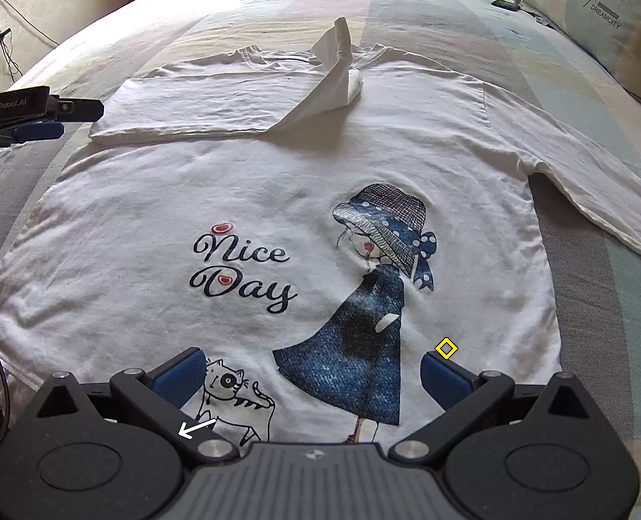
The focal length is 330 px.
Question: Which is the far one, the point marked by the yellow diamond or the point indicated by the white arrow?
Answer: The point marked by the yellow diamond

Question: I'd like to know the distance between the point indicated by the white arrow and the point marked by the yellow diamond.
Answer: Approximately 155 millimeters

